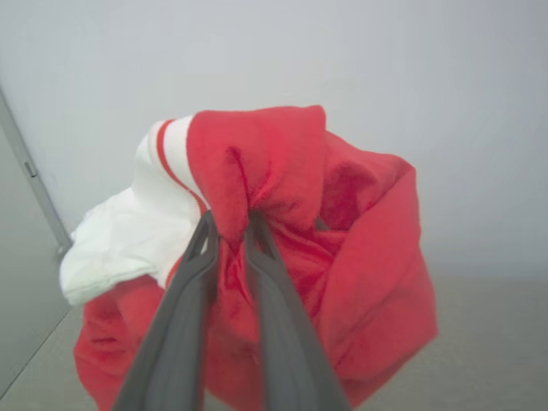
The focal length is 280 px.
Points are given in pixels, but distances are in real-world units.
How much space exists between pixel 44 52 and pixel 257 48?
42.4 cm

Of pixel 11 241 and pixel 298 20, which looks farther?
pixel 11 241

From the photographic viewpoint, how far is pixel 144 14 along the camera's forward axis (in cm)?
43.3

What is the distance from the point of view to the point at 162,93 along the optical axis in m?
0.496

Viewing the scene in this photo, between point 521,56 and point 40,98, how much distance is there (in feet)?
2.848

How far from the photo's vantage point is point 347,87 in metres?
0.461

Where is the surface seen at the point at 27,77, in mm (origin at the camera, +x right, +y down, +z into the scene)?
(-512, -267, 503)

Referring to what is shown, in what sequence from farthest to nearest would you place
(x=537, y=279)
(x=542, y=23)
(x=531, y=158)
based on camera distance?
(x=537, y=279), (x=531, y=158), (x=542, y=23)

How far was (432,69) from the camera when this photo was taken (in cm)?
43.8

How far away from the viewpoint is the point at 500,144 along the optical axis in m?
0.481

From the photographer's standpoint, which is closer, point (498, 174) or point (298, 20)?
point (298, 20)

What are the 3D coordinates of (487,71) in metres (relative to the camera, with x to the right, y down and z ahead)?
(0.322, -0.202, 0.432)

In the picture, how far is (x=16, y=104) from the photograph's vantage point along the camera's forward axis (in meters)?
0.519

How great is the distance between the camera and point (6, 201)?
501mm

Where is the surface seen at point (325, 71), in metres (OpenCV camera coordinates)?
(0.083, -0.219, 0.453)

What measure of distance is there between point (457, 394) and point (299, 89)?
44.9 centimetres

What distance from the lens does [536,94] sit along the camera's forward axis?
0.440m

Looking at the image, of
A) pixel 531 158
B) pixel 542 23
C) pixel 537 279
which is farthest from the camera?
pixel 537 279

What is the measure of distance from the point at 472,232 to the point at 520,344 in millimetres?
264

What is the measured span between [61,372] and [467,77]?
688 millimetres

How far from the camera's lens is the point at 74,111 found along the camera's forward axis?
1.744ft

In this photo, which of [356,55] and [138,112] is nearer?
[356,55]

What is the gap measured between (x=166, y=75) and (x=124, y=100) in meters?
0.107
